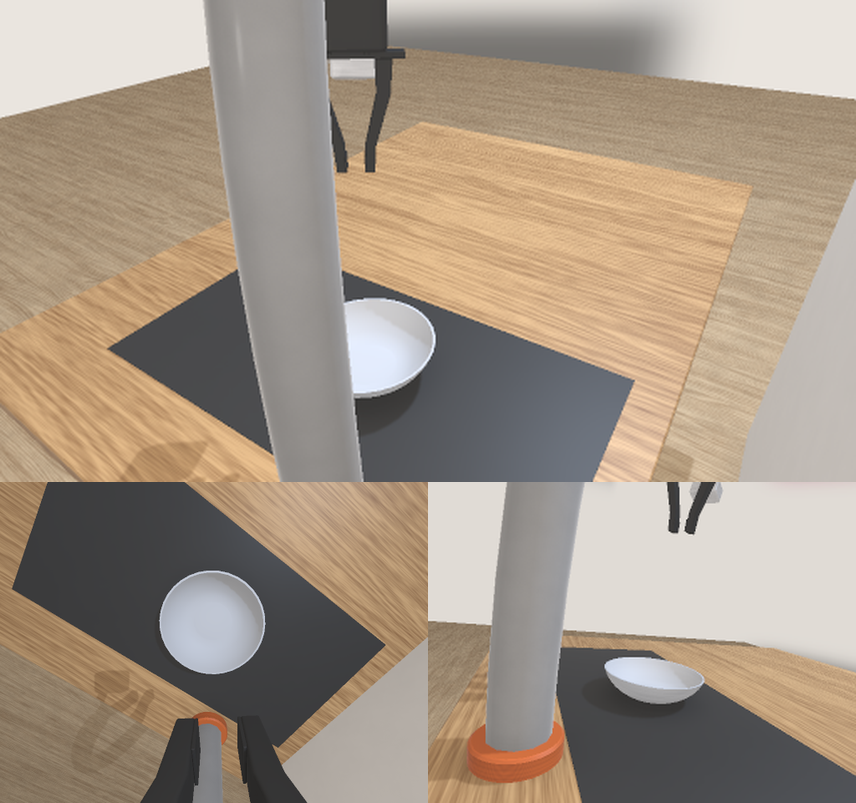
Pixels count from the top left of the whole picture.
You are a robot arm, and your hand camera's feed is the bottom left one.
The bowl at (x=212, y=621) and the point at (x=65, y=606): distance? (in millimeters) 276 millimetres.
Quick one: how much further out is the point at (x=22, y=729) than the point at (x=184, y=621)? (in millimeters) 975 millimetres.
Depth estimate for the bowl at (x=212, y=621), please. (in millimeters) 352 millimetres.
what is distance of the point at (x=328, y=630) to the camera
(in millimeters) 356 millimetres.
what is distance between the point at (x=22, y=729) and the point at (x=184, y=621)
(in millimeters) 1741 millimetres.
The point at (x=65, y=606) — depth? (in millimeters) 352 millimetres.
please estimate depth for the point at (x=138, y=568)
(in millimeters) 329 millimetres.
